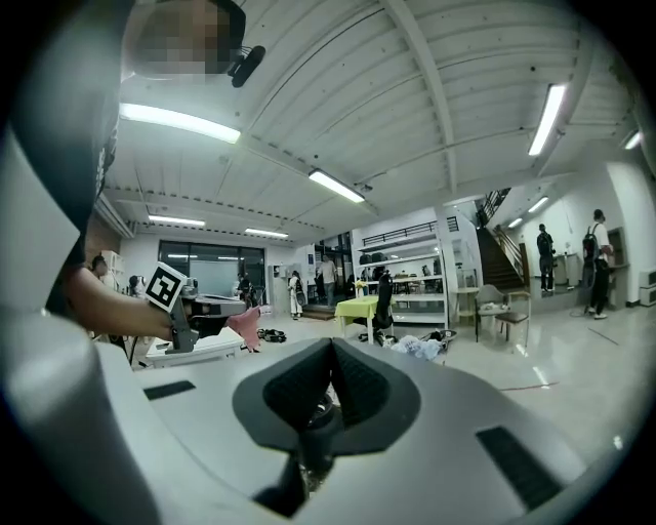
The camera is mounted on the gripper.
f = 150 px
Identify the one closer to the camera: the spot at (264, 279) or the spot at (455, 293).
The spot at (455, 293) is closer to the camera.
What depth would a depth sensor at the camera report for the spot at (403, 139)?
I'd say 1.63 m.
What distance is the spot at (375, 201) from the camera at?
About 3.35 m from the camera.
